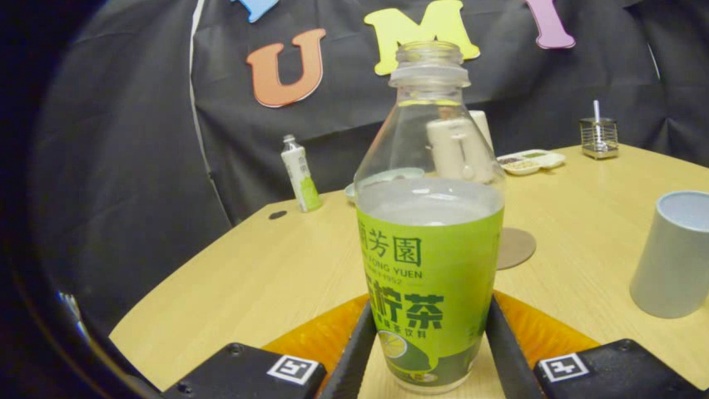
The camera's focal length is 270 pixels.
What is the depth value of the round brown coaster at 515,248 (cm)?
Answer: 25.9 cm.
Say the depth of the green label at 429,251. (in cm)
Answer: 9.0 cm.
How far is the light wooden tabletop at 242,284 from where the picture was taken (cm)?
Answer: 36.9 cm.
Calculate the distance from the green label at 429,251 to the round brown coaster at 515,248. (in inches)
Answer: 9.1 in.
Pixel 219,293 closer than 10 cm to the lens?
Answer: No.
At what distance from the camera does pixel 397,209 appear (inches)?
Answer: 3.7 in.
